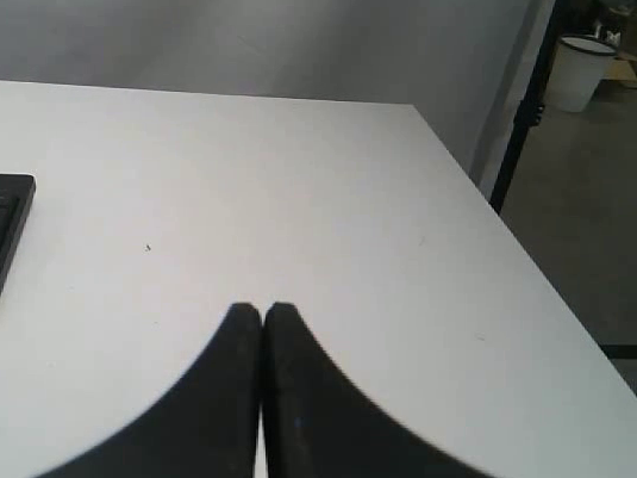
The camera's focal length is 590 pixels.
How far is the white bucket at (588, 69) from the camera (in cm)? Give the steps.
Physical size: about 41.5 cm
Edge pixels: (570, 111), (590, 36)
Size in pixels = sqrt((590 - 570)^2 + (111 - 36)^2) = 78 px
Depth = focal length * physical size / size in pixels = 590 * 41.5 / 78 = 313.9 cm
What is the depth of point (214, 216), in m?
0.472
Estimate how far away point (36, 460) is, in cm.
28.3
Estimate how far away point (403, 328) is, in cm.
38.9
